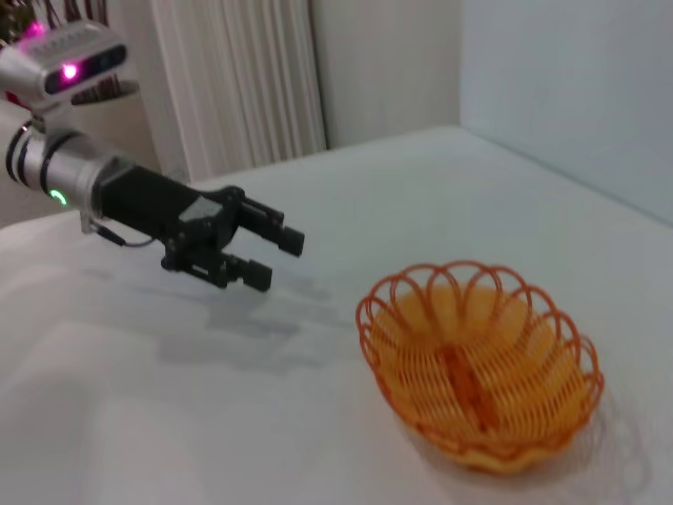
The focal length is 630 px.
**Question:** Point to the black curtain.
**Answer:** I can't spot any black curtain.

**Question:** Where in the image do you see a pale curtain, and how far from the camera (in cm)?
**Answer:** 237,74, 171.1 centimetres

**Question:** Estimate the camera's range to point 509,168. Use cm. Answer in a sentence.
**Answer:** Seen from the camera, point 509,168 lies at a depth of 70.5 centimetres.

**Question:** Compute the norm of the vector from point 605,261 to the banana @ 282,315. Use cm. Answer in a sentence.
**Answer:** I can't tell, because I don't see any banana.

